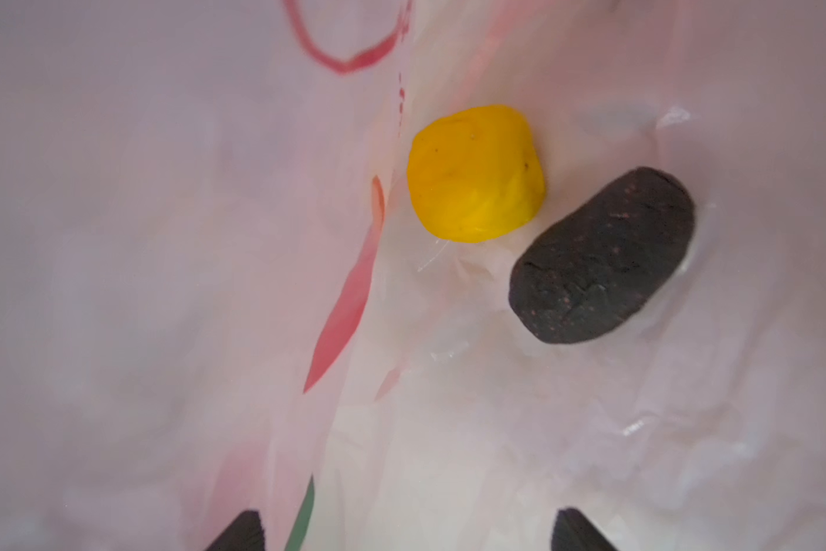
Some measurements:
The physical width of the yellow fruit near 476,172 comes out to seventy-one millimetres.
Straight-line distance, the bag near 679,483 to the dark avocado near 603,254: one hundred nine millimetres.
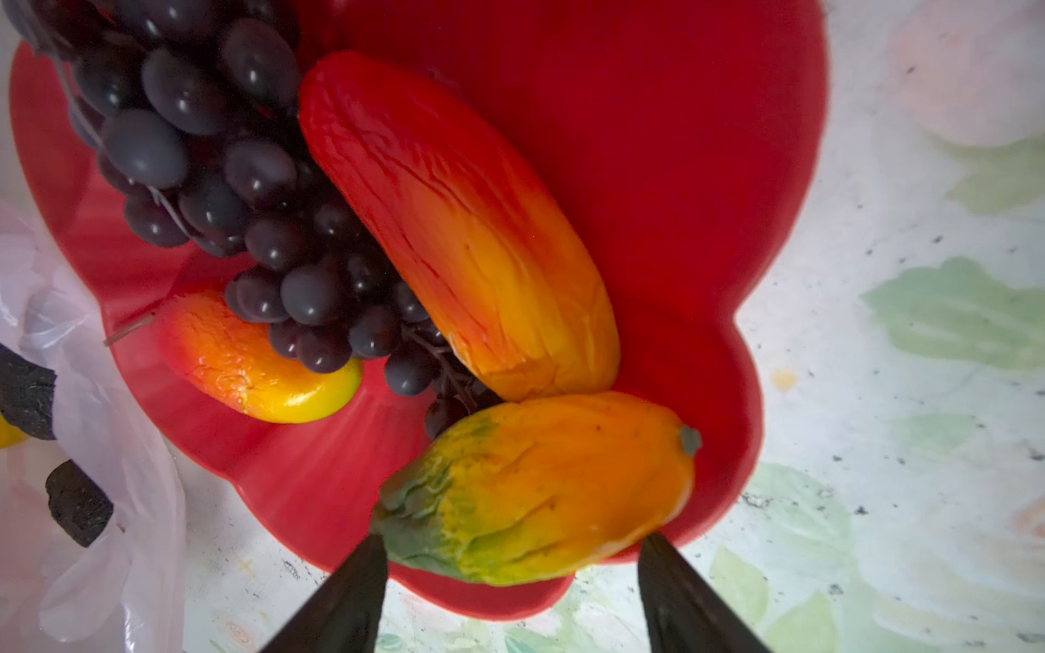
Straight-line distance, the mango near 543,486 to the long red-orange fruit near 452,226: sixty-five millimetres.
